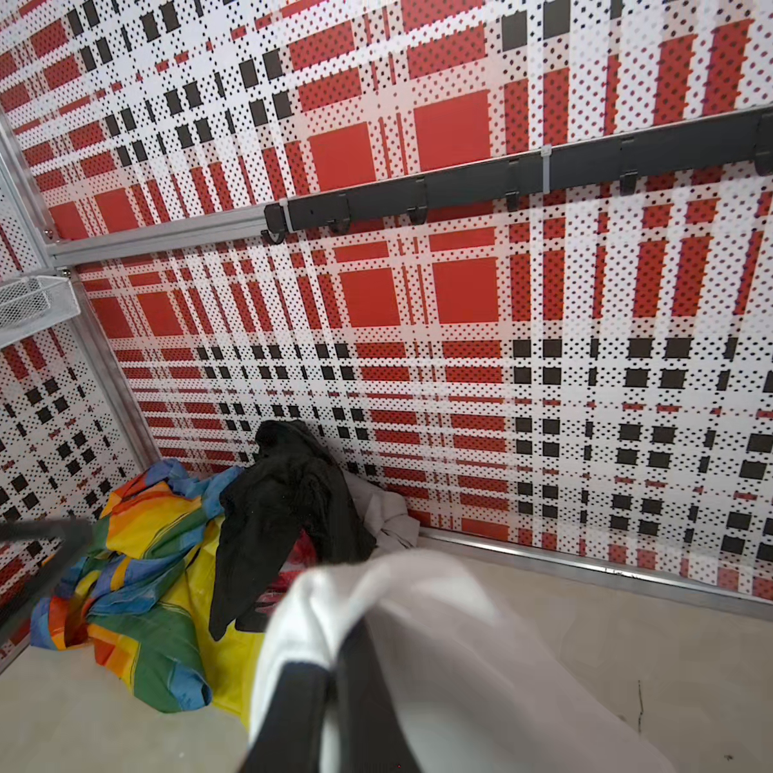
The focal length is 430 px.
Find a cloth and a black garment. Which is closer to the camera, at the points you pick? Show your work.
Cloth: pixel (129, 602), depth ≈ 57.6 cm
Black garment: pixel (287, 495), depth ≈ 49.5 cm
Comparison: 49.5 < 57.6
Answer: black garment
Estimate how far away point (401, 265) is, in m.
0.494
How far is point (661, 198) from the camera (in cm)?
36.8
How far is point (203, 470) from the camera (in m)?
0.863
